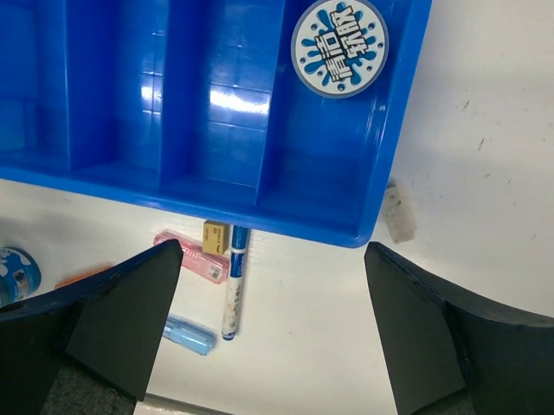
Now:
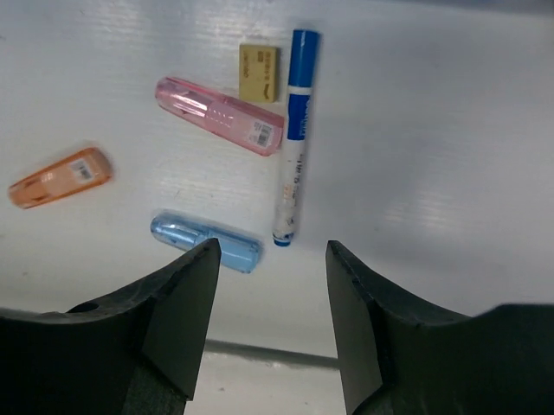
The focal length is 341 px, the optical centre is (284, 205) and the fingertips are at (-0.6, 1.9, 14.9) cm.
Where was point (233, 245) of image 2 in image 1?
[195, 335]
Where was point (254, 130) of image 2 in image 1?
[210, 270]
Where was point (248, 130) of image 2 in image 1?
[206, 269]
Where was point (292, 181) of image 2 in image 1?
[233, 301]
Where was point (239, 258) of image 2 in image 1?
[199, 343]
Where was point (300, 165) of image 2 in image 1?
[238, 292]
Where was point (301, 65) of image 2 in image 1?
[238, 237]
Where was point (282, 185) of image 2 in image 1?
[227, 302]
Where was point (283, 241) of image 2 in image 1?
[228, 337]
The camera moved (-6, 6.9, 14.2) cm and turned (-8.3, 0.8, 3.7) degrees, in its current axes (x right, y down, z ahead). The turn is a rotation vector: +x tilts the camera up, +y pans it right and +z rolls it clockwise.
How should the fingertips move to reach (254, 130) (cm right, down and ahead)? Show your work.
Same point in image 1: (210, 270)
Lens distortion: small
With the camera's turn undone = (210, 270) rotated by (8.3, -0.8, -3.7) degrees = (209, 225)
Disparity in y = 225 - 130 = 95 px
Pixels from centre = 225 - 205 = 20 px
Depth = (focal length * move down - pixels from centre * move ahead) / disparity = (341 * 6.9 - 20 * 14.2) / 95 = (2352.9 - 284) / 95 = 2068.9 / 95 = 21.8 cm
Right of the camera = (x - centre x) * depth / focal length = (254 - 284) * 21.8 / 341 = -1.9 cm
Down from the camera = (y - centre y) * depth / focal length = (130 - 205) * 21.8 / 341 = -4.8 cm
From the fingertips = (right, down, depth) - fingertips = (-1.9, -4.8, 21.8) - (-0.6, 1.9, 14.9) = (-1.3, -6.7, 6.9) cm
Is that point where the fingertips would close? no
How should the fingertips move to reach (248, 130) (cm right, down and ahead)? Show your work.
Same point in image 1: (206, 269)
Lens distortion: small
With the camera's turn undone = (206, 269) rotated by (8.3, -0.8, -3.7) degrees = (205, 224)
Disparity in y = 224 - 130 = 94 px
Pixels from centre = 224 - 205 = 19 px
Depth = (focal length * move down - pixels from centre * move ahead) / disparity = (341 * 6.9 - 19 * 14.2) / 94 = (2352.9 - 269.8) / 94 = 2083.1 / 94 = 22.2 cm
Right of the camera = (x - centre x) * depth / focal length = (248 - 284) * 22.2 / 341 = -2.3 cm
Down from the camera = (y - centre y) * depth / focal length = (130 - 205) * 22.2 / 341 = -4.9 cm
From the fingertips = (right, down, depth) - fingertips = (-2.3, -4.9, 22.2) - (-0.6, 1.9, 14.9) = (-1.7, -6.8, 7.3) cm
Is that point where the fingertips would close? no
